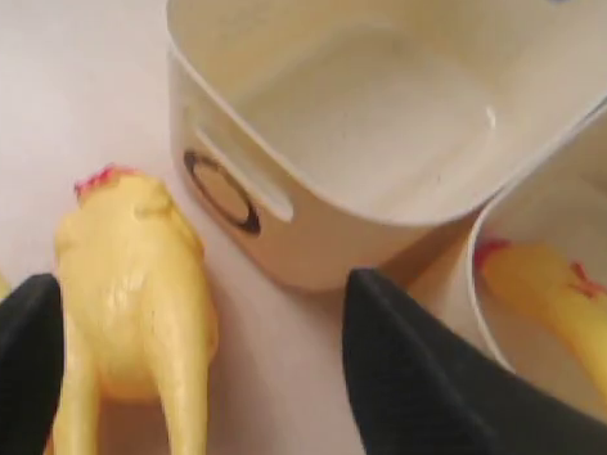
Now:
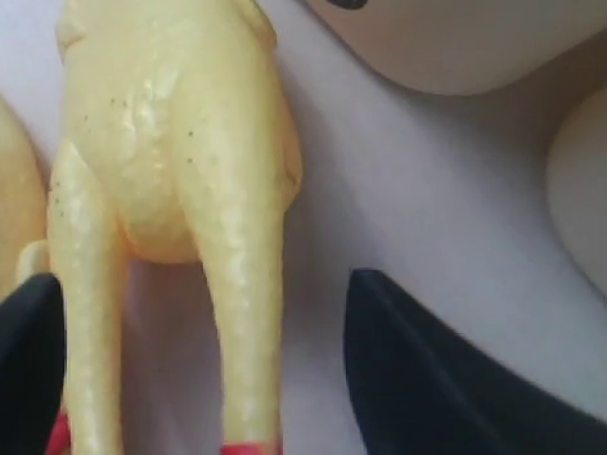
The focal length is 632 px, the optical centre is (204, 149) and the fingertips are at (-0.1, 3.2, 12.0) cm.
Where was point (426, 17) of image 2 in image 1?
[292, 248]
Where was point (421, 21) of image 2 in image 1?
[290, 249]
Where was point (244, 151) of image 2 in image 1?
[186, 323]
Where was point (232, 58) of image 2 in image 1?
[178, 266]
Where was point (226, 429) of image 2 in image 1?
out of view
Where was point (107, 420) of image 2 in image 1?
out of view
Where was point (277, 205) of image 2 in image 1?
[205, 357]
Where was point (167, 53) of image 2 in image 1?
[137, 260]
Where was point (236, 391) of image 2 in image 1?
out of view
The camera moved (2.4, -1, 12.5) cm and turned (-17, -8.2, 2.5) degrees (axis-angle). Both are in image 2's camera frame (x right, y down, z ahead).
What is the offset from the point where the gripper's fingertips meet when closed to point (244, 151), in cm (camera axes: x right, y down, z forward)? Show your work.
Match in image 1: (186, 323)
Lens distortion: small
Without the rotation = (186, 323) rotated by (17, 8.2, -2.5) degrees = (280, 130)
Parallax in x = 280 − 244 = 36 px
Pixels from centre = 280 − 204 = 76 px
Depth = (focal length × move right − pixels from centre × move ahead) / parallax = (632 × 2.4 − 76 × 12.5) / 36 = (1516.8 − 950) / 36 = 566.8 / 36 = 15.7 cm
Right of the camera = (x − centre x) × depth / focal length = (244 − 204) × 15.7 / 632 = 1.0 cm
Down from the camera = (y − centre y) × depth / focal length = (151 − 149) × 15.7 / 632 = 0.0 cm
From the fingertips = (right, down, depth) − fingertips = (1.0, 0.0, 15.7) − (-0.1, 3.2, 12.0) = (1.1, -3.2, 3.7) cm
Between the fingers? no
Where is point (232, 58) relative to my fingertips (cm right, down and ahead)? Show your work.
Match in image 1: (178, 266)
Lens distortion: small
Without the rotation = (178, 266) rotated by (17, 8.2, -2.5) degrees = (270, 76)
Parallax in x = 270 − 232 = 38 px
Pixels from centre = 270 − 204 = 66 px
Depth = (focal length × move right − pixels from centre × move ahead) / parallax = (632 × 2.4 − 66 × 12.5) / 38 = (1516.8 − 825) / 38 = 691.8 / 38 = 18.2 cm
Right of the camera = (x − centre x) × depth / focal length = (232 − 204) × 18.2 / 632 = 0.8 cm
Down from the camera = (y − centre y) × depth / focal length = (58 − 149) × 18.2 / 632 = -2.6 cm
From the fingertips = (right, down, depth) − fingertips = (0.8, -2.6, 18.2) − (-0.1, 3.2, 12.0) = (0.9, -5.8, 6.2) cm
Between the fingers? no
